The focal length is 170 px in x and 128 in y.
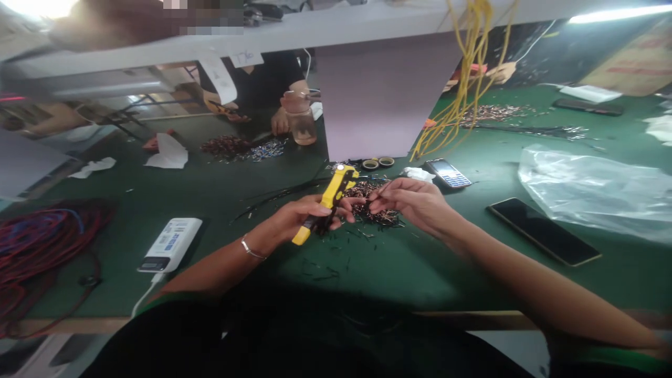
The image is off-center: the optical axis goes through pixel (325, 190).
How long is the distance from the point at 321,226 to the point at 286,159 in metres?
0.360

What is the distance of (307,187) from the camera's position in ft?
1.505

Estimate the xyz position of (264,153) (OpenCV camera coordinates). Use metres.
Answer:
(-0.211, -0.172, 0.576)

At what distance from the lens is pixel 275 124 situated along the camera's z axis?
0.616 m

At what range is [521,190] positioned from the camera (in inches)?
16.07

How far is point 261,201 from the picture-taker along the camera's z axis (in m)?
0.450

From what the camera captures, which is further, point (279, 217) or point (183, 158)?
point (183, 158)

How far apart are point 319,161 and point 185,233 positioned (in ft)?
1.374

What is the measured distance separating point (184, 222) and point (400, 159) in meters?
0.606

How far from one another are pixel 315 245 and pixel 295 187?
21.0 centimetres

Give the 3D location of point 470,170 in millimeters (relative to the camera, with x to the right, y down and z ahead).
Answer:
(401, -76, 459)

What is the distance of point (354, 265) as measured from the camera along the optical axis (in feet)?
1.072

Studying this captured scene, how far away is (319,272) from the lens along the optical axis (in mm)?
325

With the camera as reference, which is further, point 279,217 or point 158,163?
point 158,163

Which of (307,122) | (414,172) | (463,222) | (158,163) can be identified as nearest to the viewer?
(463,222)

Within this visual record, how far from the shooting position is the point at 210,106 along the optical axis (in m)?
0.578

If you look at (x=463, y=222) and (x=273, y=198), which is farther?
(x=273, y=198)

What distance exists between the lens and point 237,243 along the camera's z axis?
0.276 m

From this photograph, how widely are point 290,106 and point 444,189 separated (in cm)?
49.3

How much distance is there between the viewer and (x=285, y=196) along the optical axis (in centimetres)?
44.9

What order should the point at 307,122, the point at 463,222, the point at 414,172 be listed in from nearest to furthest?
the point at 463,222 → the point at 414,172 → the point at 307,122

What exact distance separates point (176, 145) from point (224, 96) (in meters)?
0.604

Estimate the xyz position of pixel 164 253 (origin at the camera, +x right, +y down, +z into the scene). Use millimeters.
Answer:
(-346, 177, 357)
